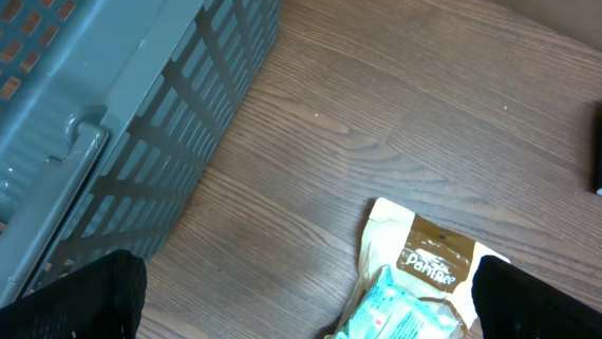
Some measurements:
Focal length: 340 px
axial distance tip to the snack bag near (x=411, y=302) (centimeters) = 15.7
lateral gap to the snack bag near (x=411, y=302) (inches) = right by 4.0
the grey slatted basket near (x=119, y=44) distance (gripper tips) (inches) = 16.9
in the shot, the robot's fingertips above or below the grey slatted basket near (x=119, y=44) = below
